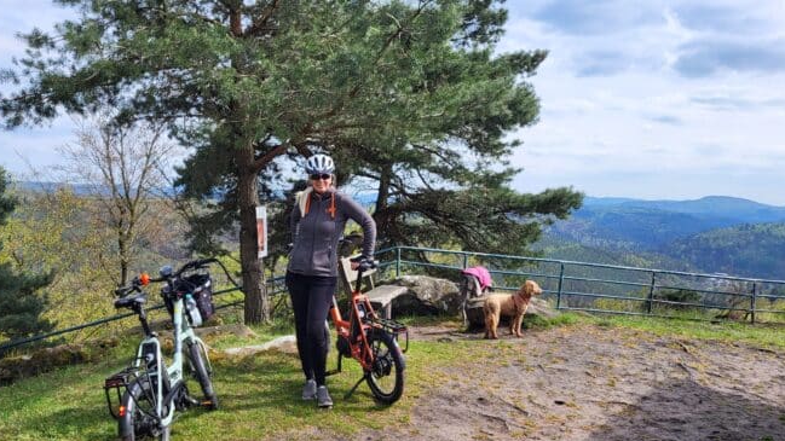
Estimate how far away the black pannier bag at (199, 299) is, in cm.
465.2
